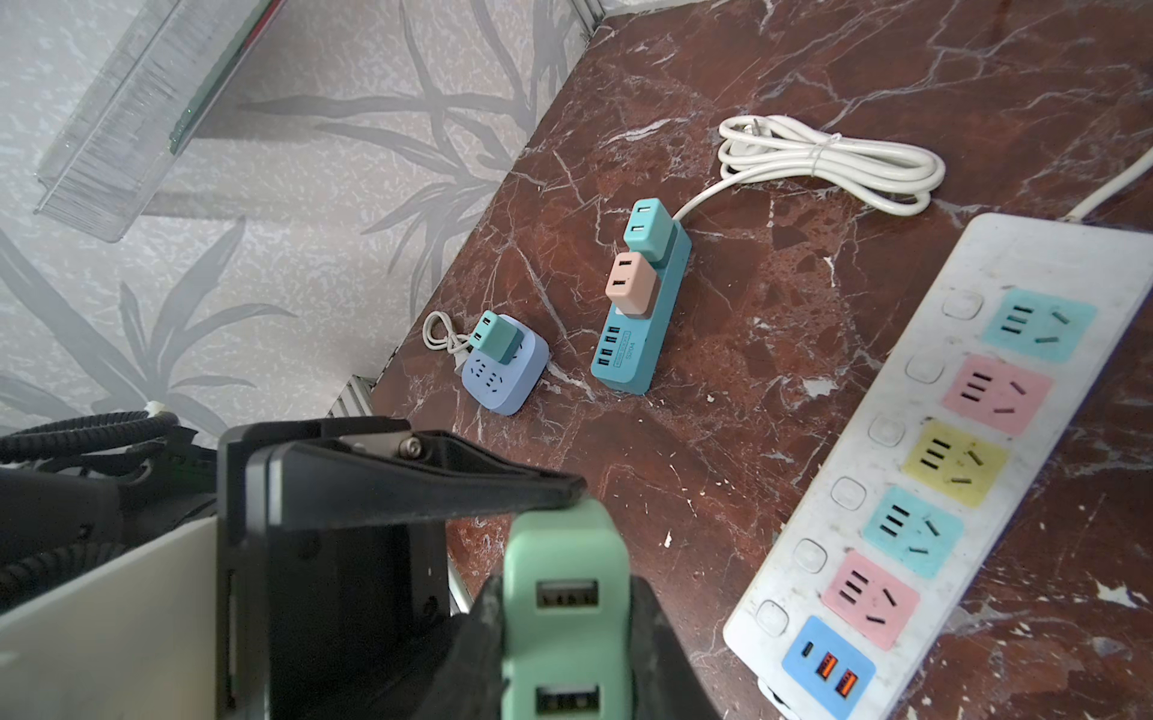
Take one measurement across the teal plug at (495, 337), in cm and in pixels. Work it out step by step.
Actual span ≈ 5.0 cm
Opposite edges: (476, 327), (516, 348)
Span in the image = √((516 - 476)² + (348 - 327)²) = 45 px
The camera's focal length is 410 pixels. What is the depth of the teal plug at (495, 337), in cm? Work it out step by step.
Distance = focal length × actual span / span in the image = 410 × 5.0 / 45 = 45.6 cm
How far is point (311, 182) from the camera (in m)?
0.589
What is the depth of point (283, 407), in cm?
69.6
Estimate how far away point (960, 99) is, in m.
0.312
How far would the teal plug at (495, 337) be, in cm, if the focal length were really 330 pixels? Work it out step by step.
Distance = focal length × actual span / span in the image = 330 × 5.0 / 45 = 36.7 cm
